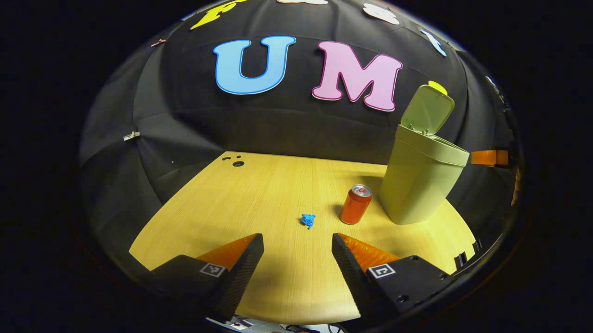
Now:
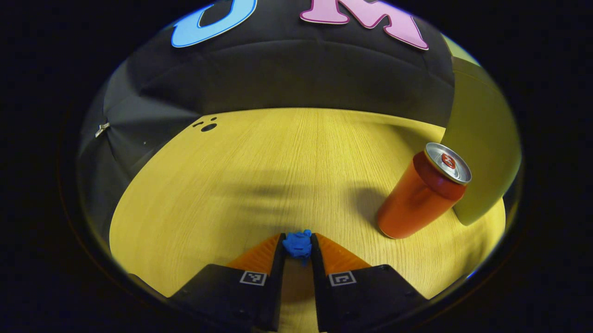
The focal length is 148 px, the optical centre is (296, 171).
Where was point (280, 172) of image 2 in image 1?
[294, 196]
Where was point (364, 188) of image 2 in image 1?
[336, 204]
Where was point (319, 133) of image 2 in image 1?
[313, 176]
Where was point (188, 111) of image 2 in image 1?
[215, 145]
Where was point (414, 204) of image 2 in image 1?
[351, 205]
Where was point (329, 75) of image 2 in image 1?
[322, 138]
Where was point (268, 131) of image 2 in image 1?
[283, 172]
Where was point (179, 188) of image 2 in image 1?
[233, 200]
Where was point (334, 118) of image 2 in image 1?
[322, 166]
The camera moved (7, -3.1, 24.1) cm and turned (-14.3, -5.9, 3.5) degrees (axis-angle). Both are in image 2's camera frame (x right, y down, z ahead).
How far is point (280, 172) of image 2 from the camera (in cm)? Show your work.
In image 1: (294, 196)
Lens distortion: small
Corrected for the turn = (294, 196) rotated by (14.3, 5.9, -3.5) degrees = (310, 158)
Parallax in x = 310 − 280 = 30 px
Pixels from centre = 310 − 296 = 14 px
Depth = (focal length × move right − pixels from centre × move ahead) / parallax = (148 × 7 − 14 × 24.1) / 30 = (1036 − 337.4) / 30 = 698.6 / 30 = 23.3 cm
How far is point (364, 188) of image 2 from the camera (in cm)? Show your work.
In image 1: (336, 204)
Lens distortion: too large to triangulate
Estimated depth ≈ 20.1 cm
